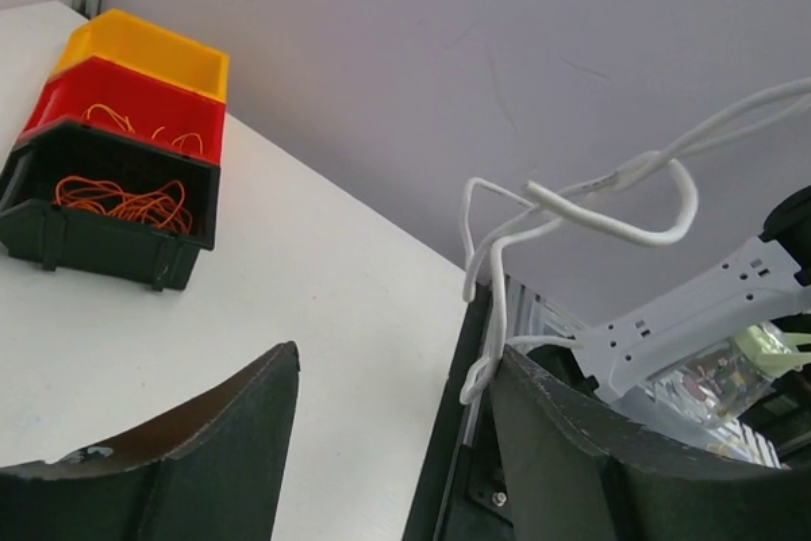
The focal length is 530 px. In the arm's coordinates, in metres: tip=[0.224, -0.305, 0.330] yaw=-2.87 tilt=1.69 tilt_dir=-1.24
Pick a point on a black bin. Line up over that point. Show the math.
Black bin: pixel (41, 231)
Spot straight below the gripper: below the picture
Error right in the picture ~ -0.185 m
Error up in the picture ~ 0.249 m
Picture right, in the arm's axes = (cos(yaw), sin(yaw)) = (cos(-2.87), sin(-2.87)) = (-0.963, -0.268)
Picture up, in the arm's axes = (-sin(yaw), cos(yaw)) = (0.268, -0.963)
Move = error right * picture right + error up * picture up = -0.185 * (-0.963, -0.268) + 0.249 * (0.268, -0.963) = (0.245, -0.190) m
Goal = tip + move = (0.224, -0.305) + (0.245, -0.190) = (0.469, -0.495) m
Distance to move = sqrt(0.245**2 + (-0.190)**2) = 0.310 m
Lined up before moving (within 0.02 m)? 0.310 >= 0.02, so no
